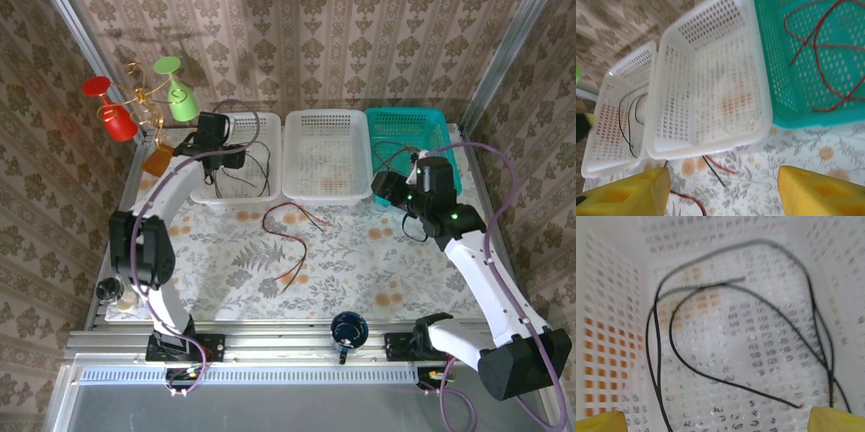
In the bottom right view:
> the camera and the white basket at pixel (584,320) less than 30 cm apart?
yes
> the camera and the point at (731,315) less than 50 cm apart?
yes
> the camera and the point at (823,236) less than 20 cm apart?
no
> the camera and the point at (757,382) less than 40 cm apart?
yes
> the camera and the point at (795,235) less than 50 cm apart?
yes
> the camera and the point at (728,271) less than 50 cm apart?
yes
